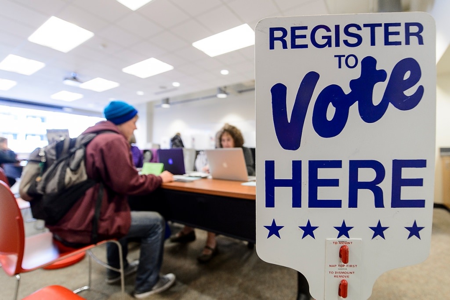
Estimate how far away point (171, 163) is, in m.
1.918
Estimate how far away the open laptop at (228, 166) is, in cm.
161.4
